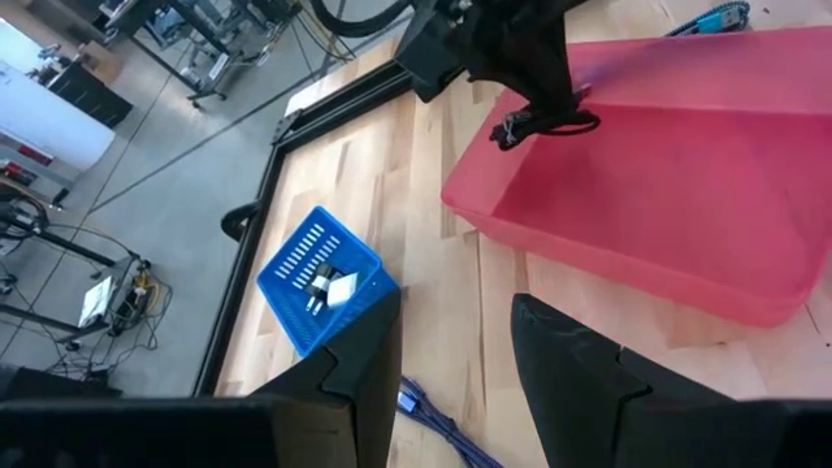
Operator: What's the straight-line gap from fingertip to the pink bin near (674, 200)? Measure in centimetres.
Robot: 28.6
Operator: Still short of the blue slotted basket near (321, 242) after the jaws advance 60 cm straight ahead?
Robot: Nope.
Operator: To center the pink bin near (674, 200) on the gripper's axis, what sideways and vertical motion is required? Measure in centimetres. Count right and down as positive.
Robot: (18.5, 2.8)
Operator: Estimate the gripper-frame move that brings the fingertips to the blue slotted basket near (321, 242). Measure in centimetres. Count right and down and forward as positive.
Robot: (-12.8, 12.1, 37.2)
